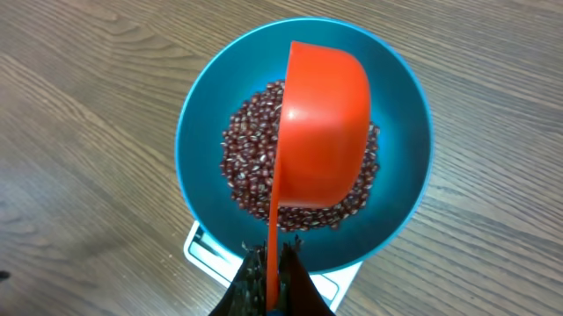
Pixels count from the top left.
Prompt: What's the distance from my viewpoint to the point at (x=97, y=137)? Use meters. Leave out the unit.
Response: 0.346

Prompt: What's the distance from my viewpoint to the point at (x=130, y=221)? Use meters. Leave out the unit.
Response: 0.319

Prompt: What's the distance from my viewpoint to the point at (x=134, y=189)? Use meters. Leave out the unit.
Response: 0.324

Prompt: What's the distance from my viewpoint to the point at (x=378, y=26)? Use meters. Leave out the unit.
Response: 0.282

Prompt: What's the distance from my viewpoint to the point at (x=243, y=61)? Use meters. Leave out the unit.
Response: 0.215

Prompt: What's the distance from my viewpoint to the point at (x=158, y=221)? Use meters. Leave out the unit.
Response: 0.311

